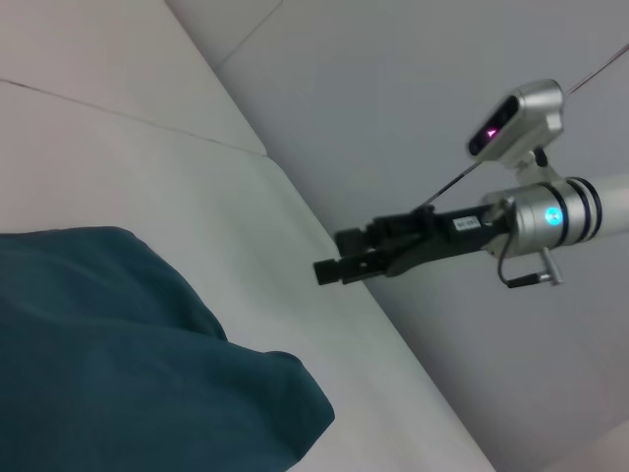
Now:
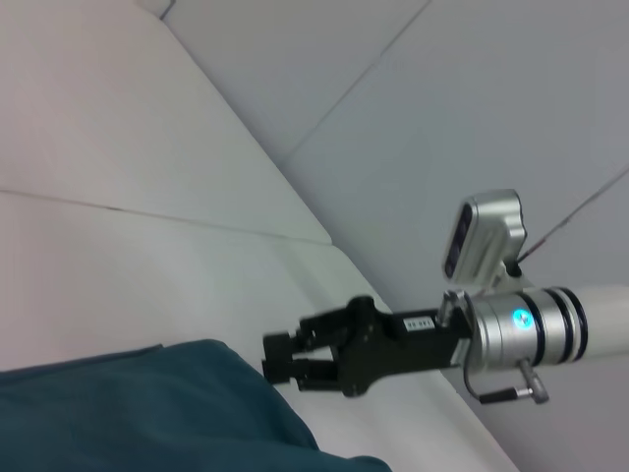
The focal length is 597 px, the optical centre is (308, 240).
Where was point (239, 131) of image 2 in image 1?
[172, 25]
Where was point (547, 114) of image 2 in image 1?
[495, 32]
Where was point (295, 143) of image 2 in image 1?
[233, 45]
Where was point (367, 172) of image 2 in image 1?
[307, 82]
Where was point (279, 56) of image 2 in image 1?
out of view
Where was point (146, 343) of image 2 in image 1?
[38, 221]
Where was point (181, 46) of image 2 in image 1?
out of view
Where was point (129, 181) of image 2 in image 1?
[33, 51]
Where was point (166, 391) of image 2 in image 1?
[56, 272]
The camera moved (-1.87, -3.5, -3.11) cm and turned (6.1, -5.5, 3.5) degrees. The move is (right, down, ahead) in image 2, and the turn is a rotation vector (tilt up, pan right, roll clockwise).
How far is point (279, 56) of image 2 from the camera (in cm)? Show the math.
Same point in image 1: out of view, so can't triangulate
Depth ≈ 106.2 cm
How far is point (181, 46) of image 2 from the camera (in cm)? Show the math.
Same point in image 1: out of view, so can't triangulate
Depth ≈ 113.8 cm
